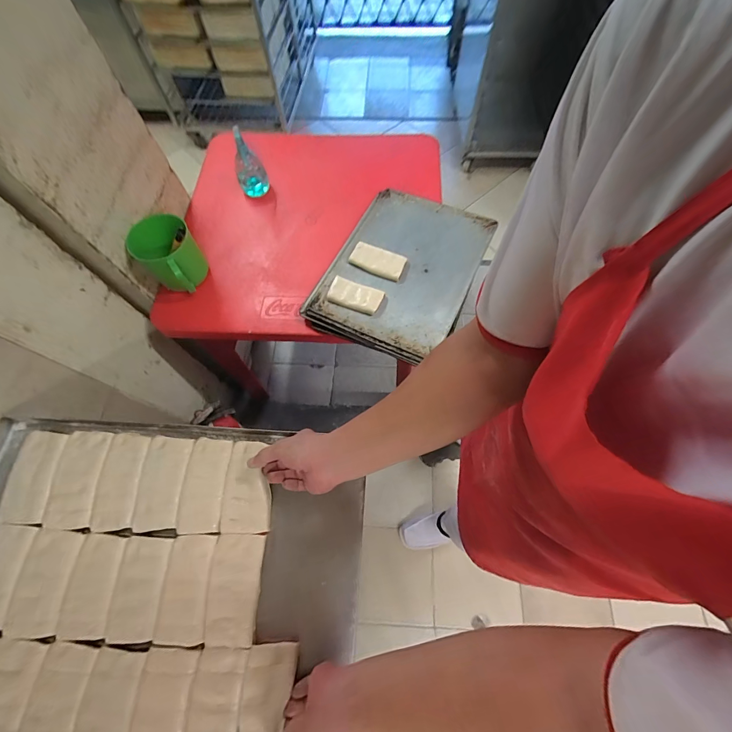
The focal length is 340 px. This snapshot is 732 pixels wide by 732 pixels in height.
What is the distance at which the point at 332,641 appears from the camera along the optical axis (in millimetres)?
459

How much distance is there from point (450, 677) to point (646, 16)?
17.99 inches

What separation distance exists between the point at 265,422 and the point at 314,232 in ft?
2.661

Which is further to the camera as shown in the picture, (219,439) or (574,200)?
(219,439)

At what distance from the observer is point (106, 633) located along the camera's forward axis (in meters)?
0.455

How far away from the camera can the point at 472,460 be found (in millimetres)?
595

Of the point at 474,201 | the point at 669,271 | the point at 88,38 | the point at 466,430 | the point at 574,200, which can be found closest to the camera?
the point at 669,271

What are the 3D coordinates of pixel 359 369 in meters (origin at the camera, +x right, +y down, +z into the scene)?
(-0.029, 0.016, 1.578)

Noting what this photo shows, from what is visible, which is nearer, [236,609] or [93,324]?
[236,609]

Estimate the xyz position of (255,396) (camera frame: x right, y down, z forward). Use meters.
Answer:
(-0.486, 0.133, 1.473)

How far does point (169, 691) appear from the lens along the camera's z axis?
427mm

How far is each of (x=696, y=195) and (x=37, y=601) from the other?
80.6 cm

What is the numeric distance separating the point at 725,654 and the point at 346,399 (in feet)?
4.456

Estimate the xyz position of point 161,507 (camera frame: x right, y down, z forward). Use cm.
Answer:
(-31.2, 21.5, 51.4)

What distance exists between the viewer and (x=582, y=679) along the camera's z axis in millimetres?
250

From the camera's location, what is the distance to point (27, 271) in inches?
24.44

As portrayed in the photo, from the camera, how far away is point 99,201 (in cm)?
73.5

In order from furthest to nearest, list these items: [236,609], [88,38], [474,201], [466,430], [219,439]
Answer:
[474,201], [88,38], [219,439], [236,609], [466,430]

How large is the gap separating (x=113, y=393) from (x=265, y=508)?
583 mm

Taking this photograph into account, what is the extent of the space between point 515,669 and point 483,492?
0.304 metres

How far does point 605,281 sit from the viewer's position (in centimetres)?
19.9

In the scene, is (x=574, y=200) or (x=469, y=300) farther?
(x=469, y=300)

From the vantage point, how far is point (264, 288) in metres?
0.915
